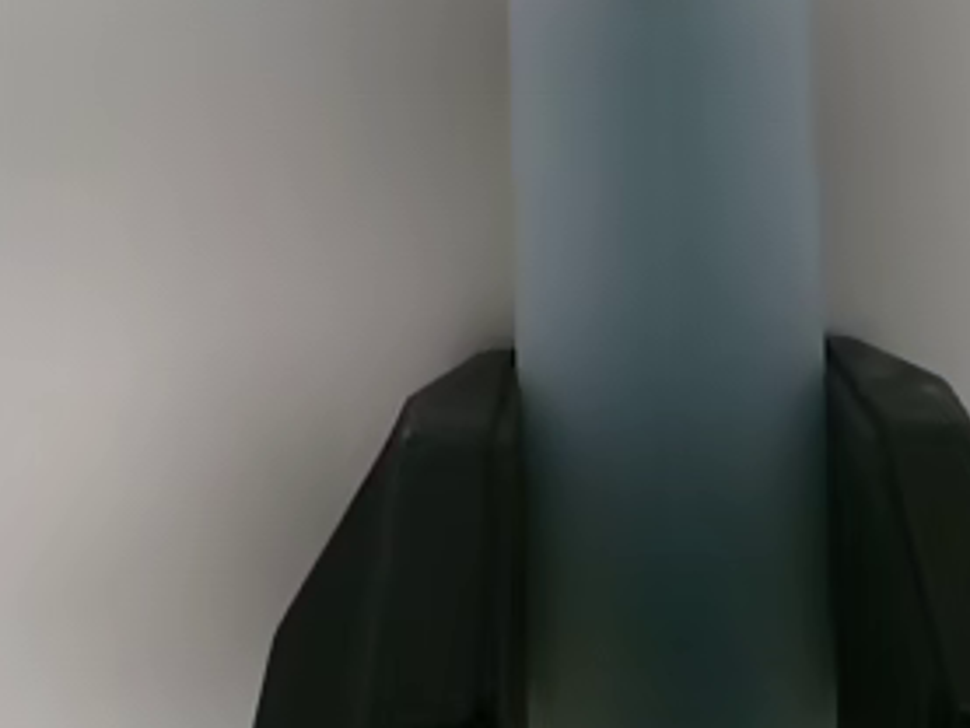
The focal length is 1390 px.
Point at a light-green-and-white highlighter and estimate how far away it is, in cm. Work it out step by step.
Position in the image: (663, 271)
Opposite edges: (524, 412), (825, 405)
Apparent size = √((825 − 524)² + (412 − 405)²) = 301 px
Actual size ≈ 2.3 cm
Depth = focal length × actual size ÷ apparent size = 1390 × 2.3 ÷ 301 = 10.6 cm
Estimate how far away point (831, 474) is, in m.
0.107
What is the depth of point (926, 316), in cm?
11.5
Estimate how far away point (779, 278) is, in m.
0.107
